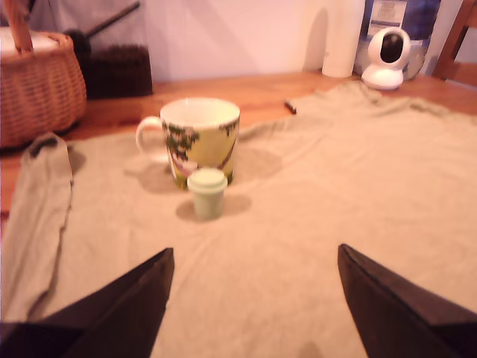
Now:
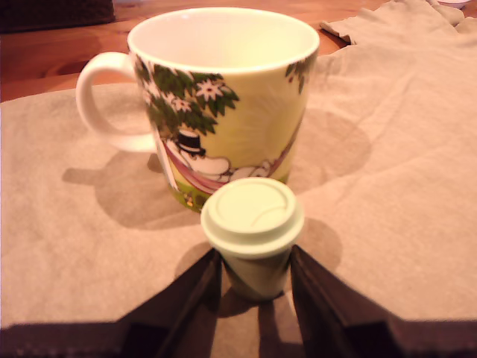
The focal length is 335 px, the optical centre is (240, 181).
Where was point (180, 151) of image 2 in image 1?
[178, 158]
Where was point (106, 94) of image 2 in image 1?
[148, 135]
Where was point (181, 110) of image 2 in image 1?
[178, 140]
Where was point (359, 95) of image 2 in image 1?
[289, 143]
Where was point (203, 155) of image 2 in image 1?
[186, 159]
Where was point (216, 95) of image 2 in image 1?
[191, 134]
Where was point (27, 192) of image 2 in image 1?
[107, 178]
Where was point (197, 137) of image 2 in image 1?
[184, 151]
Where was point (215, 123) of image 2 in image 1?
[191, 145]
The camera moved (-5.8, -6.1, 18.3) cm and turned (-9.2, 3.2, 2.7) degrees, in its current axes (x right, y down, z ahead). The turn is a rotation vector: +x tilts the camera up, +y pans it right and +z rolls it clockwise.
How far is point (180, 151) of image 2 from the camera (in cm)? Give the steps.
Same point in image 1: (178, 158)
Lens distortion: small
Corrected for the turn = (178, 158) rotated by (9.2, -3.2, -2.7) degrees = (154, 106)
Shift in y = 106 - 151 = -45 px
Pixels from centre = 106 - 181 = -75 px
Depth = (focal length * move down - pixels from centre * move ahead) / shift = (335 * (-6.1) - (-75) * 18.3) / (-45) = (-2043.5 - (-1372.5)) / (-45) = -671 / (-45) = 14.9 cm
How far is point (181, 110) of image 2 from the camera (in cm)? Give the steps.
Same point in image 1: (178, 140)
Lens distortion: small
Corrected for the turn = (178, 140) rotated by (9.2, -3.2, -2.7) degrees = (153, 87)
Shift in x = 153 - 181 = -28 px
Pixels from centre = 153 - 240 = -87 px
Depth = (focal length * move right - pixels from centre * move ahead) / shift = (335 * (-5.8) - (-87) * 18.3) / (-28) = (-1943 - (-1592.1)) / (-28) = -350.9 / (-28) = 12.5 cm
